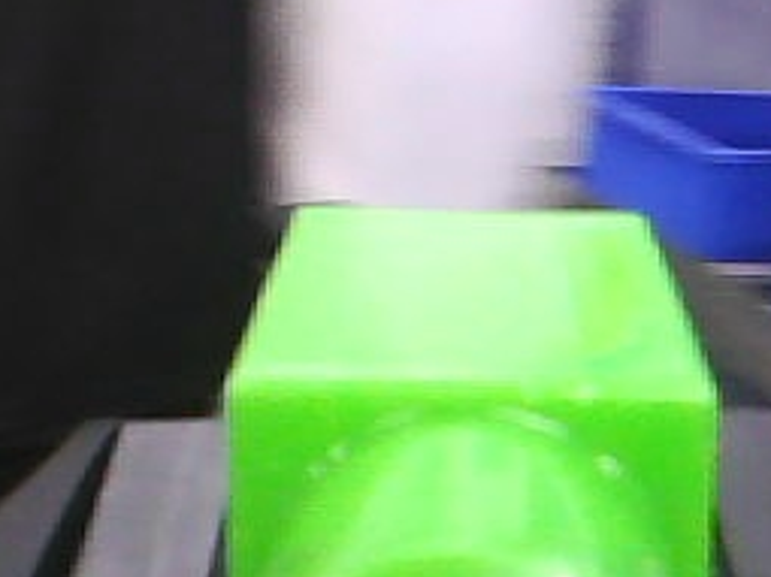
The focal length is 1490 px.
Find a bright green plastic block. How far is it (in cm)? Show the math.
Location: (473, 373)
Edges: (227, 542), (716, 548)
Span in pixels = sqrt((716 - 227)^2 + (548 - 542)^2) = 489 px
Real span: about 3.0 cm
Distance from the camera = focal length * real span / span in pixels = 1490 * 3.0 / 489 = 9.1 cm
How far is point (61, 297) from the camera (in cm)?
138.2
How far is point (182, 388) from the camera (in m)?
1.405
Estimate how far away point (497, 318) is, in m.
0.098
